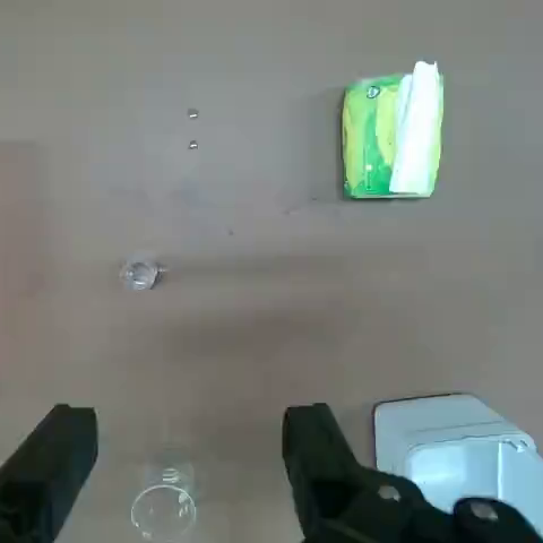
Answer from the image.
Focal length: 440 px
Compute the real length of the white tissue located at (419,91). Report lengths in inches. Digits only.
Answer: 5.2
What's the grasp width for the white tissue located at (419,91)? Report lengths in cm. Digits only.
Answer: 4.1
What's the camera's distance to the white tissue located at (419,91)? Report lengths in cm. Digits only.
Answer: 44.5
